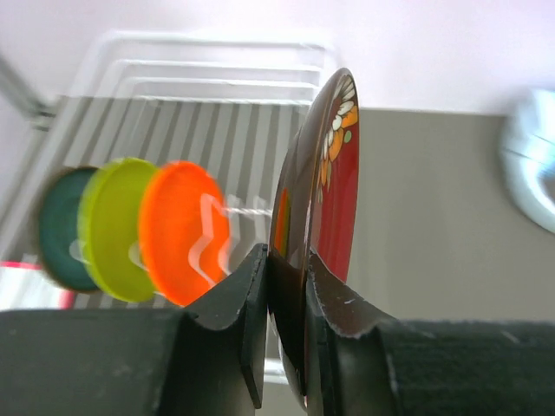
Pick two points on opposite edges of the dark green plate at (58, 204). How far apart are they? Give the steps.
Physical span ≈ 12.1 cm
Opposite edges: (65, 170), (66, 288)
Span in the image = √((66 - 65)² + (288 - 170)²) = 118 px
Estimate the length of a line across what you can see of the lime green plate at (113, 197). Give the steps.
Physical span ≈ 13.3 cm
Opposite edges: (114, 296), (118, 160)
Span in the image = √((118 - 114)² + (296 - 160)²) = 136 px
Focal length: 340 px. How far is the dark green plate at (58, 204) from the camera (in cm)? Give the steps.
Distance = focal length × physical span / span in the image = 340 × 12.1 / 118 = 34.9 cm
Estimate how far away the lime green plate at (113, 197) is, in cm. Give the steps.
Distance = focal length × physical span / span in the image = 340 × 13.3 / 136 = 33.2 cm
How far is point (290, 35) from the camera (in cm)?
43.4
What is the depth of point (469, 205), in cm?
45.0
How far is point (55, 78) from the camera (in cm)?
53.0
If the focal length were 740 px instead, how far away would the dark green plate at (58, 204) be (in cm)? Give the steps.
Distance = focal length × physical span / span in the image = 740 × 12.1 / 118 = 75.9 cm
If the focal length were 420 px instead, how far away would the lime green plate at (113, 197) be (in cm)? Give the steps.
Distance = focal length × physical span / span in the image = 420 × 13.3 / 136 = 41.1 cm
